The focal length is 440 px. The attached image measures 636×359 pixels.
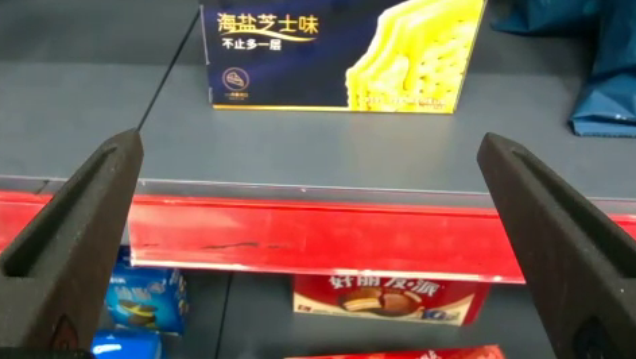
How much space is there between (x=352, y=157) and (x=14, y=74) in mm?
271

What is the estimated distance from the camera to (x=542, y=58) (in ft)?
1.208

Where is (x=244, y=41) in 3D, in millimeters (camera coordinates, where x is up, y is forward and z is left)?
(85, 266, 45)

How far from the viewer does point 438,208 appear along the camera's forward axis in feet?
0.801

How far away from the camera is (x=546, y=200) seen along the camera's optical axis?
0.338 feet

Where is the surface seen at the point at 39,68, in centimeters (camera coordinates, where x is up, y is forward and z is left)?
(8.8, 32.9, 22.1)

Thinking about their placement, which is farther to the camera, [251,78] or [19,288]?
[251,78]

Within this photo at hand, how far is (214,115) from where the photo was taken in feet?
0.946

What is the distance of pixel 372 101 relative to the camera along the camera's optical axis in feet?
0.965

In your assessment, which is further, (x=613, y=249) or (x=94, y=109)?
(x=94, y=109)

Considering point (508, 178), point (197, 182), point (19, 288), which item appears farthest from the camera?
point (197, 182)

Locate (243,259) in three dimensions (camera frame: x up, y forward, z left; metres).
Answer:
(-0.046, 0.254, 0.043)

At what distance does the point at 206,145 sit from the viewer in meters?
0.264

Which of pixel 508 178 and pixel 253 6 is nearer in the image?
pixel 508 178

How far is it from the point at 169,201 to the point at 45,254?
0.528ft

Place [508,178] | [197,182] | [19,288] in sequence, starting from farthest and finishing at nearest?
[197,182] → [508,178] → [19,288]

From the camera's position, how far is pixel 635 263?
0.086 meters

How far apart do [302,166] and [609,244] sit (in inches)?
6.98

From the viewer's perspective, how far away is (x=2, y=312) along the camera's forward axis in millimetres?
66

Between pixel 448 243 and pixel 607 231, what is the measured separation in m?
0.161

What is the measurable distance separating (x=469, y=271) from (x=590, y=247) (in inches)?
7.06

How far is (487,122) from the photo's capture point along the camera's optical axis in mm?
297

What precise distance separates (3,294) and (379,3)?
0.239m
